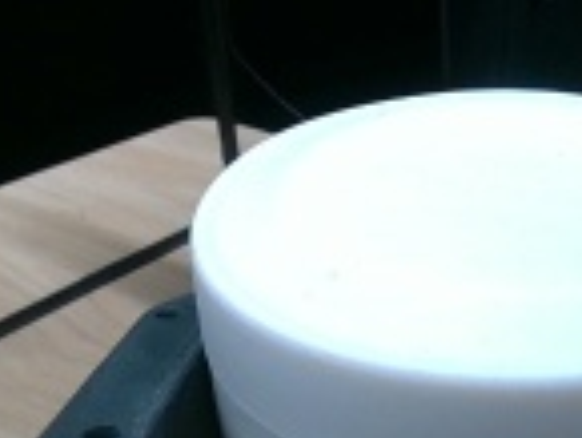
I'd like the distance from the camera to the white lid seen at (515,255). 2.6 in from the camera.
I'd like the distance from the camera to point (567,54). 74.3 in from the camera.
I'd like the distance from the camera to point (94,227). 17.7 in from the camera.
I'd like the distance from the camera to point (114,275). 15.6 in from the camera.
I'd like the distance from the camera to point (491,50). 67.0 in from the camera.
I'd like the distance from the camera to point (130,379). 3.1 in from the camera.
